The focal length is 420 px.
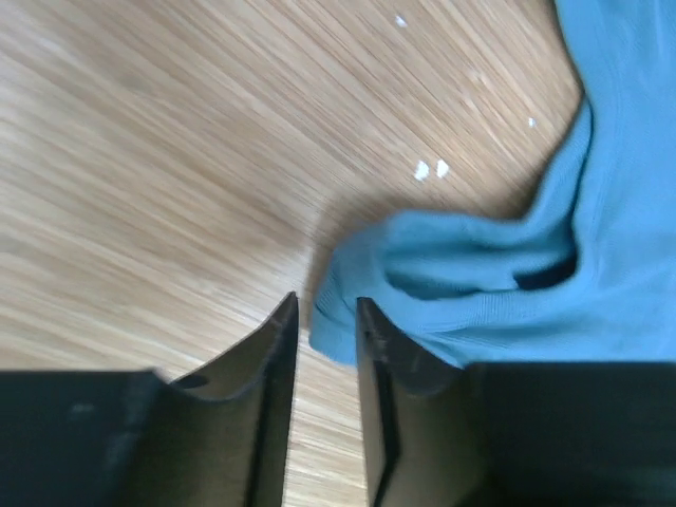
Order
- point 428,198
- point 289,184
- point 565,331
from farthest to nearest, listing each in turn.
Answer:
1. point 565,331
2. point 428,198
3. point 289,184

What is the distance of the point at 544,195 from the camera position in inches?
8.06

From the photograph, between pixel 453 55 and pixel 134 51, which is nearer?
pixel 134 51

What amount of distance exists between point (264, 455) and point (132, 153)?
11.4 centimetres

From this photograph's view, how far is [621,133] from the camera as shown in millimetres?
214

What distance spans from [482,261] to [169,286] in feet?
0.45

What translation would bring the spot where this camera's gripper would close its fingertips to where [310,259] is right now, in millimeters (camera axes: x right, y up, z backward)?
(-9, 17, -29)

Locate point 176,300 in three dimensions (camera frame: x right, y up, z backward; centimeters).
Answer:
(-6.4, -1.8, -16.4)

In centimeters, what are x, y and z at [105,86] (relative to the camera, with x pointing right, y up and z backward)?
(-7.5, 5.5, -13.2)

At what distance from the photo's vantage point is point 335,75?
15.6cm

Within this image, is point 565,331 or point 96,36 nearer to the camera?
point 96,36

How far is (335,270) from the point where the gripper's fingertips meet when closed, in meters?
0.03

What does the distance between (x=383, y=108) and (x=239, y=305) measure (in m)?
0.10

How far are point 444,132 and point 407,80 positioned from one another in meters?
0.03

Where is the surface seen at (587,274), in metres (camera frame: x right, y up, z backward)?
(0.130, -0.010, -0.215)

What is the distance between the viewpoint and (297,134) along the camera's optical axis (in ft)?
0.52

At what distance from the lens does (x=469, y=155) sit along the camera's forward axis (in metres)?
0.19

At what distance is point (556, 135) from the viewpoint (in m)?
0.20

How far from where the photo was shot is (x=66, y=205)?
0.458 feet

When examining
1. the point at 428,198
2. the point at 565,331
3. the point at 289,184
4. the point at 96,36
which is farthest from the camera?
the point at 565,331

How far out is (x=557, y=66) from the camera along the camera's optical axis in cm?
19.0

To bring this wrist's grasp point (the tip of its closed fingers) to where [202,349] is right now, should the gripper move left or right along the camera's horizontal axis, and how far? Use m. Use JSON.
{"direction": "left", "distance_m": 0.055}

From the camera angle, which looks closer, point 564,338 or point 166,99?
point 166,99

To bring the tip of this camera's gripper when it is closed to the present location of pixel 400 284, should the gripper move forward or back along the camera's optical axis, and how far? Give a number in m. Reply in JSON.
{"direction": "forward", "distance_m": 0.036}

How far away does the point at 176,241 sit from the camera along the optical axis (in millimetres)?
157

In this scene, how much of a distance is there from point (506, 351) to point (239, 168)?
159 mm
